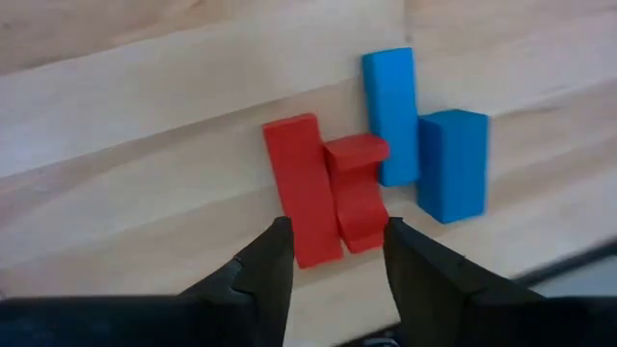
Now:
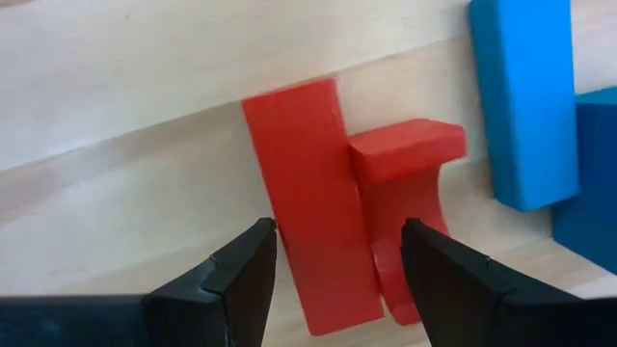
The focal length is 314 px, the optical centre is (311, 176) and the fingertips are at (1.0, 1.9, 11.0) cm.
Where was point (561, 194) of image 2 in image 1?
[412, 176]
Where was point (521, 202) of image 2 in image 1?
[384, 180]
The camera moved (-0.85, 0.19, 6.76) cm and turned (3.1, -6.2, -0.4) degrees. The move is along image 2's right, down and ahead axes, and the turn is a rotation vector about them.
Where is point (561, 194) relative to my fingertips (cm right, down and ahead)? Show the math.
Same point in image 1: (412, 176)
Lens distortion: small
Without the rotation = (412, 176) rotated by (-3.1, 6.2, 0.4) degrees = (451, 194)
Shift in x = 451 − 561 = -110 px
Pixels from centre = 451 − 311 = 140 px
Depth = (focal length × move right − pixels from centre × move ahead) ÷ shift = (314 × (-0.85) − 140 × 6.76) ÷ (-110) = (-266.9 − 946.4) ÷ (-110) = -1213.3 ÷ (-110) = 11.0 cm
Right of the camera = (x − centre x) × depth ÷ focal length = (561 − 311) × 11.0 ÷ 314 = 8.8 cm
Down from the camera = (y − centre y) × depth ÷ focal length = (194 − 176) × 11.0 ÷ 314 = 0.6 cm
Offset = (right, down, depth) − fingertips = (8.8, 0.6, 11.0) − (1.0, 1.9, 11.0) = (7.8, -1.3, 0.0) cm
Would closing now pinch that exact spot? no
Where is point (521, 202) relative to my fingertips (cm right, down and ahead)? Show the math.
Same point in image 1: (384, 180)
Lens distortion: small
Without the rotation = (384, 180) rotated by (-3.1, 6.2, 0.4) degrees = (421, 198)
Shift in x = 421 − 521 = -100 px
Pixels from centre = 421 − 311 = 110 px
Depth = (focal length × move right − pixels from centre × move ahead) ÷ shift = (314 × (-0.85) − 110 × 6.76) ÷ (-100) = (-266.9 − 743.6) ÷ (-100) = -1010.5 ÷ (-100) = 10.1 cm
Right of the camera = (x − centre x) × depth ÷ focal length = (521 − 311) × 10.1 ÷ 314 = 6.8 cm
Down from the camera = (y − centre y) × depth ÷ focal length = (202 − 176) × 10.1 ÷ 314 = 0.8 cm
Offset = (right, down, depth) − fingertips = (6.8, 0.8, 10.1) − (1.0, 1.9, 11.0) = (5.8, -1.1, -0.9) cm
Would closing now pinch that exact spot? no
